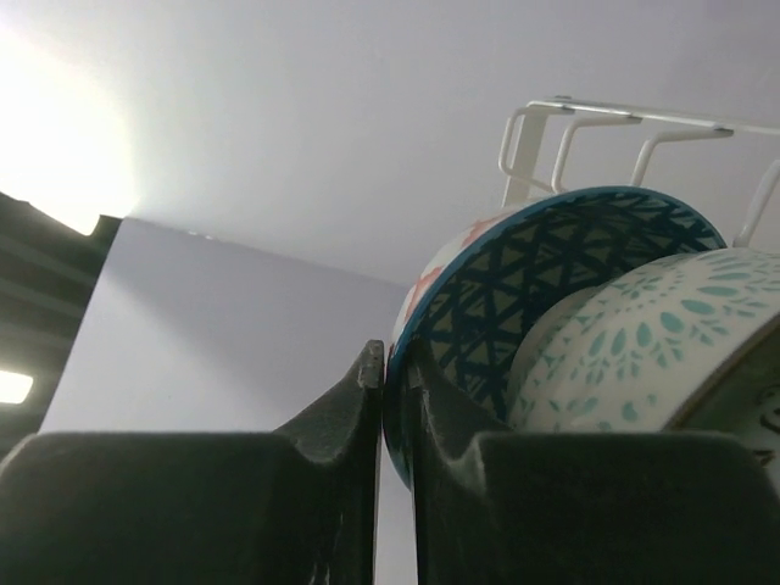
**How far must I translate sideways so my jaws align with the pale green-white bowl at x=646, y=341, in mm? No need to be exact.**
56 millimetres right

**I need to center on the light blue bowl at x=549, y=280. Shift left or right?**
right

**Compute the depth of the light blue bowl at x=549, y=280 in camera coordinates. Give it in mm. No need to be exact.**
180 millimetres

